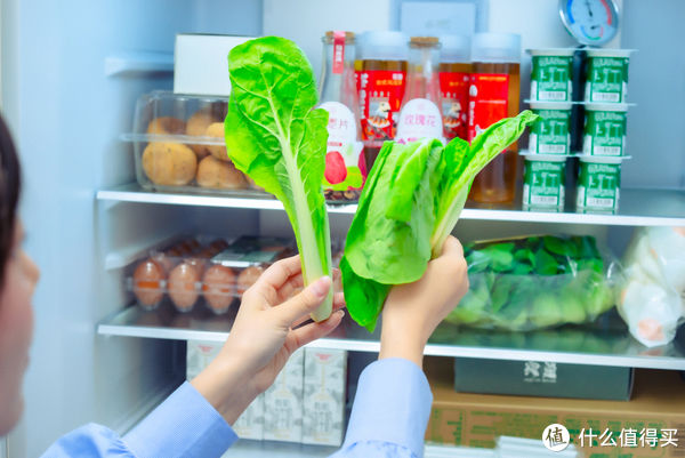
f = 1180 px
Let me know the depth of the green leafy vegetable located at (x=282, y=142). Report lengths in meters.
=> 0.97 meters.
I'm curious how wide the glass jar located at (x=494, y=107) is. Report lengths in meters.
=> 0.06 meters.
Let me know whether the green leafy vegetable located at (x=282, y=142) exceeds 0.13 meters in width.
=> Nope.
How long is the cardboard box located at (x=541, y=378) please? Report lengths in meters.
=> 0.21 meters.
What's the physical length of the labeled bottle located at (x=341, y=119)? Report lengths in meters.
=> 0.19 meters.
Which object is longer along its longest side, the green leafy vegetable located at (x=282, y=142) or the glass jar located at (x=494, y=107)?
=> The green leafy vegetable.
